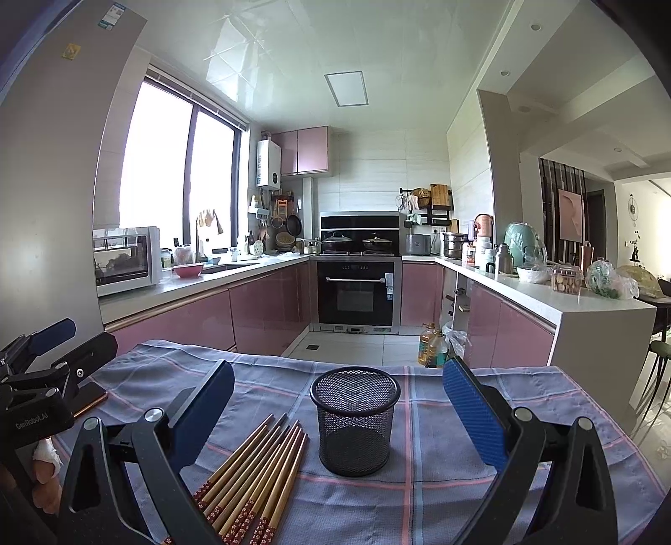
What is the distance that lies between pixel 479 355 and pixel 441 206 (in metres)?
2.047

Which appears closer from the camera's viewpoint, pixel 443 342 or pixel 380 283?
pixel 443 342

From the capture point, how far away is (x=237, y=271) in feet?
4.462

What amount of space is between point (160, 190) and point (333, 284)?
1770 millimetres

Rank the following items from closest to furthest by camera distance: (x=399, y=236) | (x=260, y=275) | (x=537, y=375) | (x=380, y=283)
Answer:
1. (x=537, y=375)
2. (x=260, y=275)
3. (x=380, y=283)
4. (x=399, y=236)

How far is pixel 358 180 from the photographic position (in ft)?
9.251

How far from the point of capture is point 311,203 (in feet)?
9.529

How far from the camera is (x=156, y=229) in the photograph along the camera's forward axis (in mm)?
856

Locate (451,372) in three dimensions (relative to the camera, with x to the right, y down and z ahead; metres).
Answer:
(0.049, 0.034, 0.097)

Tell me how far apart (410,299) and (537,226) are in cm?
210.3

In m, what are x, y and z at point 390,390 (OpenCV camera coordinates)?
(0.056, 0.104, 0.250)

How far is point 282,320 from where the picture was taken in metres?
1.958

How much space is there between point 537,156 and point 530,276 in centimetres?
297.3

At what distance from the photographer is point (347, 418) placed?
20.4cm

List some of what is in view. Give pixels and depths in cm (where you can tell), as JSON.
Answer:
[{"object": "black mesh cup", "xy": [355, 426]}, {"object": "checked cloth", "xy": [461, 495], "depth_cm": 16.7}]

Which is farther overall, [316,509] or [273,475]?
[273,475]

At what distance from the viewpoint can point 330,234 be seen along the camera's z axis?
2.832m

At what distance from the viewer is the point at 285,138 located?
2.595 metres
